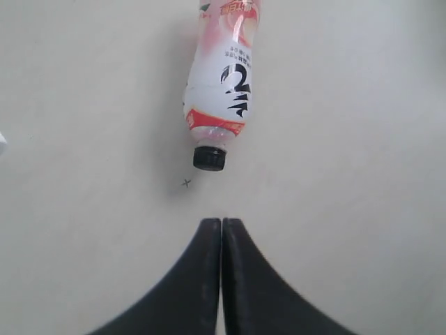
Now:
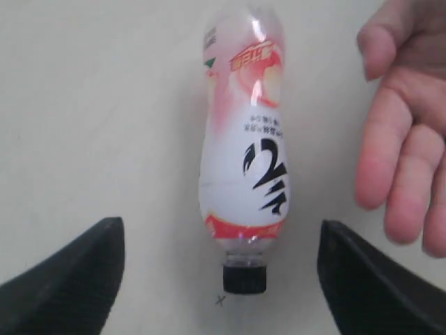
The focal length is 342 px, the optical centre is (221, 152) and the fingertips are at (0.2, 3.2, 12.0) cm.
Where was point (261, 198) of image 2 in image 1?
[230, 101]
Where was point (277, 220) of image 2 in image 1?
[239, 120]
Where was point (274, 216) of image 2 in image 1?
[237, 116]
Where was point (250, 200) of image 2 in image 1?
[223, 100]
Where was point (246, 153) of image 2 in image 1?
[224, 70]
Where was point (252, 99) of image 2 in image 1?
[233, 35]
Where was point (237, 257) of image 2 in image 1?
[206, 143]
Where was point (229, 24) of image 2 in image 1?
out of view
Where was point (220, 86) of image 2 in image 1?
[211, 24]
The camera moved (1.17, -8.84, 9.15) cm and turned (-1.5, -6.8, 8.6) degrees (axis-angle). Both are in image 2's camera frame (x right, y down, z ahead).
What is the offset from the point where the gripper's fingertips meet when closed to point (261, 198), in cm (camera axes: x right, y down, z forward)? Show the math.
Match in image 1: (230, 101)
Lens distortion: small
With the camera's turn undone = (230, 101) rotated by (1.5, 6.8, -8.6) degrees = (262, 87)
Disparity in y = 87 - 198 = -111 px
Pixels from centre = 87 - 152 = -65 px
Depth = (focal length * move down - pixels from centre * move ahead) / disparity = (342 * (-8.84) - (-65) * 9.15) / (-111) = (-3023.28 - (-594.75)) / (-111) = -2428.53 / (-111) = 21.9 cm
Right of the camera = (x - centre x) * depth / focal length = (261 - 221) * 21.9 / 342 = 2.6 cm
Down from the camera = (y - centre y) * depth / focal length = (198 - 152) * 21.9 / 342 = 2.9 cm
Offset = (right, down, depth) - fingertips = (2.6, 2.9, 21.9) - (0.2, 3.2, 12.0) = (2.4, -0.3, 9.9) cm
Between the fingers? no
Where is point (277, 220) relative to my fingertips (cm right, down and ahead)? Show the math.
Match in image 1: (239, 120)
Lens distortion: small
With the camera's turn undone = (239, 120) rotated by (1.5, 6.8, -8.6) degrees = (274, 105)
Disparity in y = 105 - 220 = -115 px
Pixels from centre = 105 - 152 = -47 px
Depth = (focal length * move down - pixels from centre * move ahead) / disparity = (342 * (-8.84) - (-47) * 9.15) / (-115) = (-3023.28 - (-430.05)) / (-115) = -2593.23 / (-115) = 22.5 cm
Right of the camera = (x - centre x) * depth / focal length = (277 - 221) * 22.5 / 342 = 3.7 cm
Down from the camera = (y - centre y) * depth / focal length = (220 - 152) * 22.5 / 342 = 4.5 cm
Offset = (right, down, depth) - fingertips = (3.7, 4.5, 22.5) - (0.2, 3.2, 12.0) = (3.5, 1.3, 10.5) cm
Between the fingers? no
